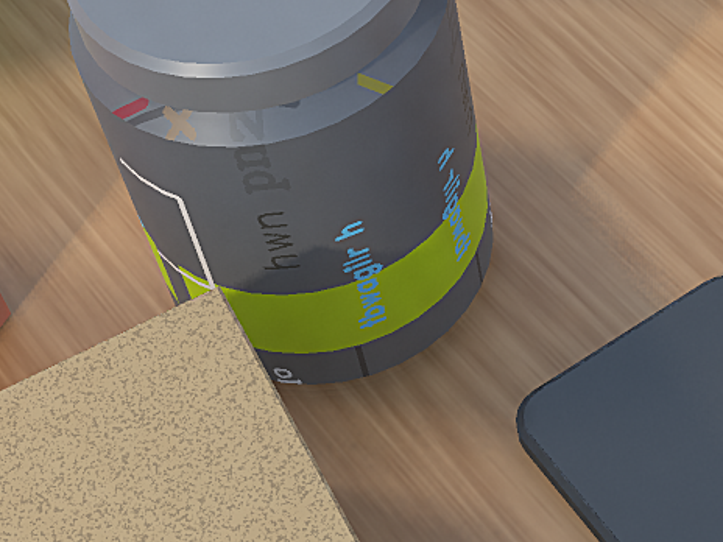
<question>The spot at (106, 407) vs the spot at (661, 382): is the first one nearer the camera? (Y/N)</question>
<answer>Y</answer>
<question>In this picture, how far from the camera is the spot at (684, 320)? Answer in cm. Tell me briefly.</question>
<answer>Depth: 47.3 centimeters.</answer>
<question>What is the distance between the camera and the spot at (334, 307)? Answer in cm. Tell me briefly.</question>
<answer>The spot at (334, 307) sits about 45.5 centimeters away.</answer>
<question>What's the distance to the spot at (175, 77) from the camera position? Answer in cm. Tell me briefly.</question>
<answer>Around 39.6 centimeters.</answer>
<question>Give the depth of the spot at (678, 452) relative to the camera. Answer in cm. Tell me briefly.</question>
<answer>45.3 centimeters or so.</answer>
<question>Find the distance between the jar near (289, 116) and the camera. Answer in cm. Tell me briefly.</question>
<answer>The jar near (289, 116) sits about 40.4 centimeters away.</answer>
